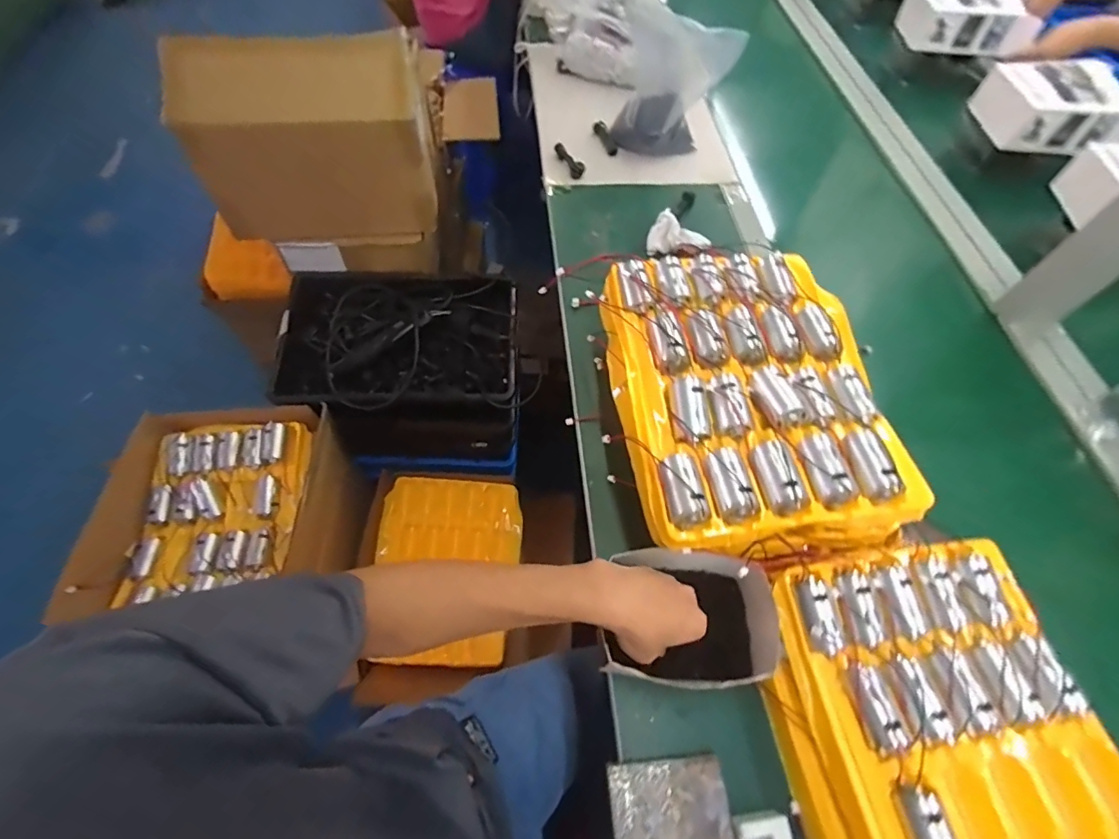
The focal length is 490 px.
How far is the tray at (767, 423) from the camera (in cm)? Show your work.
Opposite edges: (633, 478), (925, 478)
Actual size: about 31.0 cm
Size in pixels = 925 - 633 = 292 px
Depth = focal length * actual size / size in pixels = 490 * 31.0 / 292 = 52.0 cm
